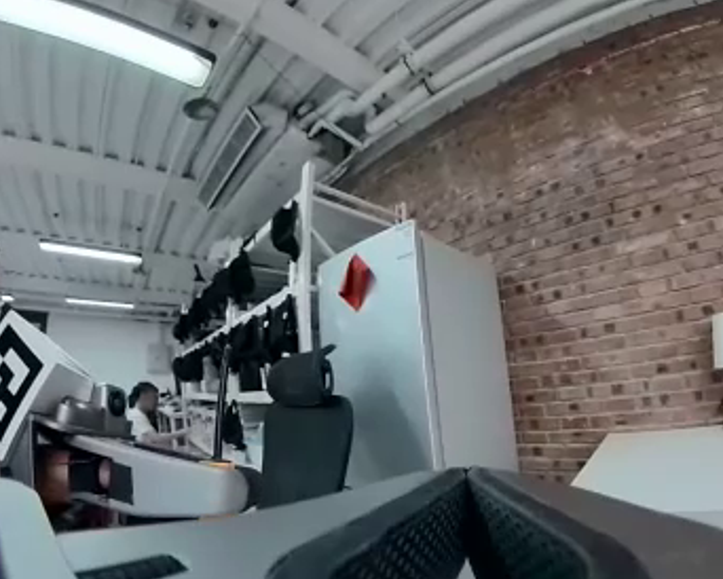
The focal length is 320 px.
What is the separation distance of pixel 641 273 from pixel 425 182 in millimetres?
1309

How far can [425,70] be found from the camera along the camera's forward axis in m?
1.604

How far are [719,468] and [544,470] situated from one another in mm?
786

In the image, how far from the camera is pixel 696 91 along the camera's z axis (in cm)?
72.2

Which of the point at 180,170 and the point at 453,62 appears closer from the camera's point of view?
the point at 453,62

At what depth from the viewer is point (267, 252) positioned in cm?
206.3

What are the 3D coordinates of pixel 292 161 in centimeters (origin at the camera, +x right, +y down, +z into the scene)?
(-54.5, -95.4, 243.5)

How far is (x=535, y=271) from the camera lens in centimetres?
123.5

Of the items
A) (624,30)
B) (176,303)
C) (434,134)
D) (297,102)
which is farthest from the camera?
(176,303)

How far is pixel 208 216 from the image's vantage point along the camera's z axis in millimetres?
3838

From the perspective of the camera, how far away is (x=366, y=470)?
1.001m

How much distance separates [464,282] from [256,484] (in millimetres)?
1042

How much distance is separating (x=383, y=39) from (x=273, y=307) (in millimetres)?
1703

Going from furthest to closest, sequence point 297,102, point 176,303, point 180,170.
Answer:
point 176,303 > point 180,170 > point 297,102

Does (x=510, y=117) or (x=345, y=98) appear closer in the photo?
(x=510, y=117)

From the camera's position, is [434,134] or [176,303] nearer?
[434,134]

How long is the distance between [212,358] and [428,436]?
1.732 metres

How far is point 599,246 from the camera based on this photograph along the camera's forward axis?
1.024 meters

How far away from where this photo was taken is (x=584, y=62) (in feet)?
3.763

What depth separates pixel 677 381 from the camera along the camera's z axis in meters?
0.720

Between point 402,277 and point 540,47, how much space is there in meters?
1.372

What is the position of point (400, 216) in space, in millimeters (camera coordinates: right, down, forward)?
(212, -419, 1819)

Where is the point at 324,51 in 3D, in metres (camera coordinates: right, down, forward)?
(-0.293, -1.380, 1.716)
